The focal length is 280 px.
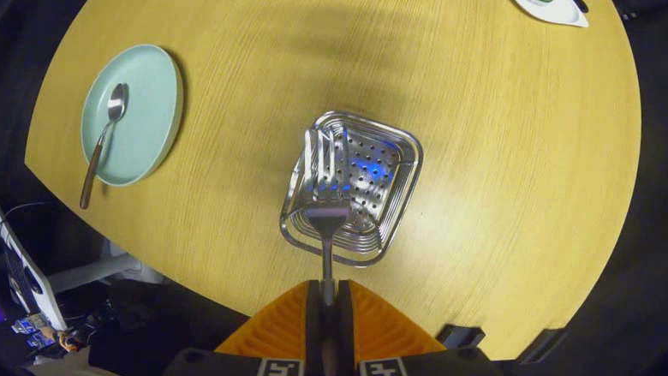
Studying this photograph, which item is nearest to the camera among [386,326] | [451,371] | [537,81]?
[451,371]

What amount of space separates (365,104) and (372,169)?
0.075m

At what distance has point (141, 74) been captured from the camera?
0.950 ft

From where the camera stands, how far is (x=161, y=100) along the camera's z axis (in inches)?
11.38

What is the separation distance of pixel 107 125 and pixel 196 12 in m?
0.228

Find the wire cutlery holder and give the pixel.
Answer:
(355,186)

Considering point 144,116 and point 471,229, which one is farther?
point 144,116

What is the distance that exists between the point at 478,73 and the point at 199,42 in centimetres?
34.2

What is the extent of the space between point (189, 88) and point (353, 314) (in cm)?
32.9

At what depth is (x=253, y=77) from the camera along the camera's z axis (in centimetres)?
28.2

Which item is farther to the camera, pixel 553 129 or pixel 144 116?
pixel 144 116

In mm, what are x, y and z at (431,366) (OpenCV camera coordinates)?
(29, 61, 63)

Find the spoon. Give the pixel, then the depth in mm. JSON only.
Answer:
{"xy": [104, 143], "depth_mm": 307}

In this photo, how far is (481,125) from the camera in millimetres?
252

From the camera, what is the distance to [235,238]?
29.7cm

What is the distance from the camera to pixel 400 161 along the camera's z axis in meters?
0.255

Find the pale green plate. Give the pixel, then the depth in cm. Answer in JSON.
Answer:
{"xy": [146, 108], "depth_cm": 29.4}

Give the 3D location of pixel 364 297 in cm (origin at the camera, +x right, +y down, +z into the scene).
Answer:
(1.4, 5.9, 12.3)

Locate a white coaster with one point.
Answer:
[569,9]

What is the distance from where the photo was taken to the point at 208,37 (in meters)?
0.286

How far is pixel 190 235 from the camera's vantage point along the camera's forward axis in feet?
1.003
